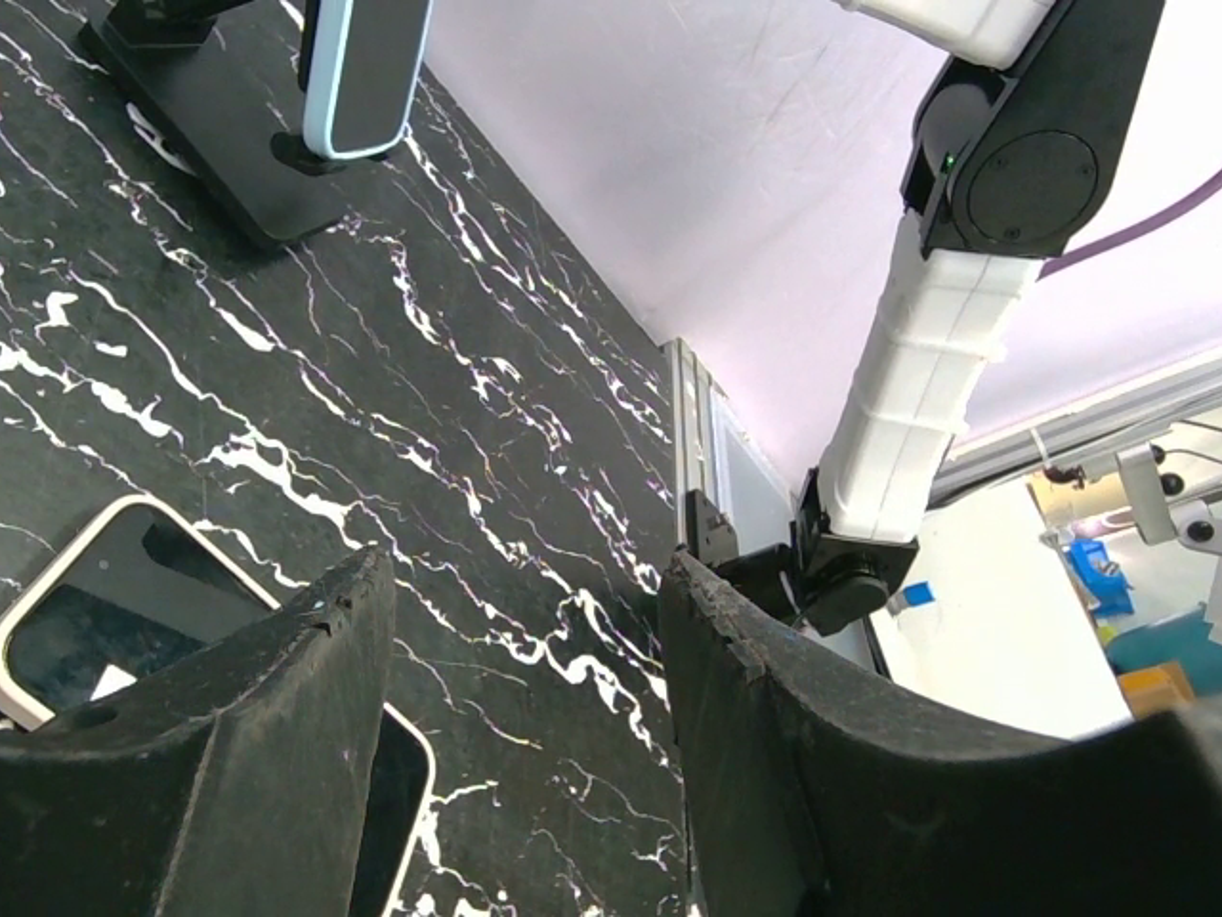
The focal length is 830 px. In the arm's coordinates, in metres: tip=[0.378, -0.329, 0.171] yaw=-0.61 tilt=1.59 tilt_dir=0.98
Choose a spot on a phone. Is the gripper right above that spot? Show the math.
Phone: at (363, 85)
Going straight down, the gripper lands at: (78, 766)
Gap right in the picture ≈ -0.026 m (measured parallel to the ground, though from here the point appears right of the landing spot)
Gap up in the picture ≈ 0.241 m
Picture right, in the arm's axes = (cos(yaw), sin(yaw)) = (cos(-0.61), sin(-0.61)) = (0.820, -0.573)
Picture up, in the arm's axes = (-sin(yaw), cos(yaw)) = (0.573, 0.820)
Move = gap right × picture right + gap up × picture up = -0.026 × (0.820, -0.573) + 0.241 × (0.573, 0.820) = (0.117, 0.213) m
Goal = tip + move = (0.378, -0.329) + (0.117, 0.213) = (0.495, -0.116) m
Distance to move = √(0.117² + 0.213²) = 0.243 m
Lined up (within 0.02 m)? 0.243 ≥ 0.02, so no
